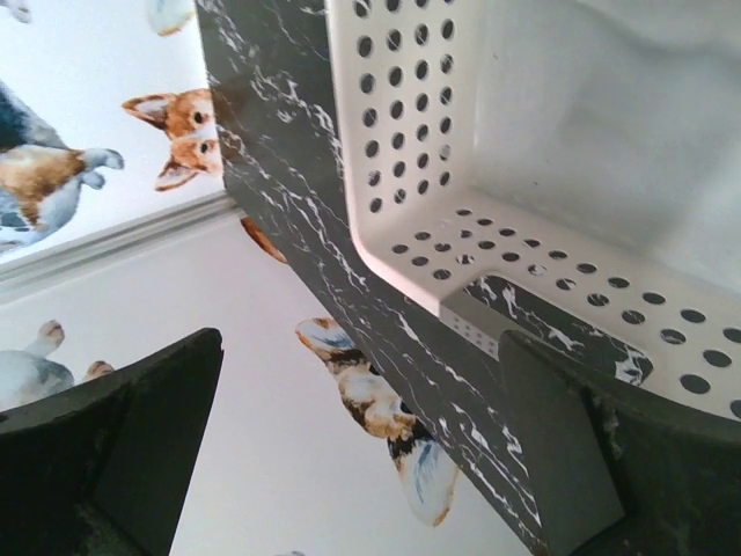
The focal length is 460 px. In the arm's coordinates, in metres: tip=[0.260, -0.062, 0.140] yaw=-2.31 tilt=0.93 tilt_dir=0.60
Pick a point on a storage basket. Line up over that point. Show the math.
Storage basket: pixel (541, 147)
Spot straight below the gripper: (591, 211)
Offset right in the image ≈ -0.032 m
Offset up in the image ≈ 0.021 m
Image right, in the arm's axes = (cos(yaw), sin(yaw)) = (cos(-2.31), sin(-2.31)) = (-0.674, -0.739)
Image up, in the arm's axes = (-sin(yaw), cos(yaw)) = (0.739, -0.674)
Move = offset right · image right + offset up · image up = -0.032 · (-0.674, -0.739) + 0.021 · (0.739, -0.674) = (0.037, 0.009) m
Goal = tip + move = (0.260, -0.062) + (0.037, 0.009) = (0.297, -0.053) m
Length of the move = √(0.037² + 0.009²) = 0.038 m
Already lined up (within 0.02 m)? 0.038 ≥ 0.02, so no
